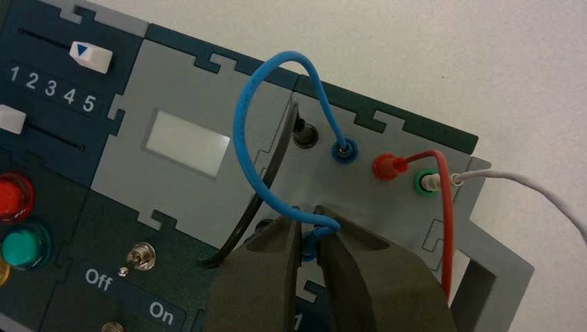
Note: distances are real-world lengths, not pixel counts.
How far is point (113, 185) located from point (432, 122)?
0.189 metres

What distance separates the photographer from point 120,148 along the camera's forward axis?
0.592 feet

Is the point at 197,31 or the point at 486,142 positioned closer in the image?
the point at 486,142

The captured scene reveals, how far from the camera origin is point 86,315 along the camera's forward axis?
18.3 centimetres

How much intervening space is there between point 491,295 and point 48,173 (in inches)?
10.53

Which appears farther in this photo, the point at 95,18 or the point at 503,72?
the point at 503,72

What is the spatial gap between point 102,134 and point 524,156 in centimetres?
30.2

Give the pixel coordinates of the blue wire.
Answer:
[241, 131]

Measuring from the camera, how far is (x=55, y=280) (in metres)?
0.186

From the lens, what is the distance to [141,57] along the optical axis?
7.03 inches

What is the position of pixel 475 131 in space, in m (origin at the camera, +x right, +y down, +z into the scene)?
(0.146, -0.028, 0.231)

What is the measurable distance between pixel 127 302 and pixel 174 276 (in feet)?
0.120

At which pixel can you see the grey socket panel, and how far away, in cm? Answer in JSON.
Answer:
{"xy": [291, 176], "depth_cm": 16.4}

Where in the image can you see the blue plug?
[309, 245]

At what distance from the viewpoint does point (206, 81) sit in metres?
0.172

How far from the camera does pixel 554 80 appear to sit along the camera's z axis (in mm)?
224

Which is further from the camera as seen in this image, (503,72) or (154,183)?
(503,72)

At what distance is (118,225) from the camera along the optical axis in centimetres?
18.0

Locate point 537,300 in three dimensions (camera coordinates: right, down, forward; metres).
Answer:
(0.187, 0.102, 0.222)

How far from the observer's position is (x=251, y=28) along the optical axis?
25.8cm
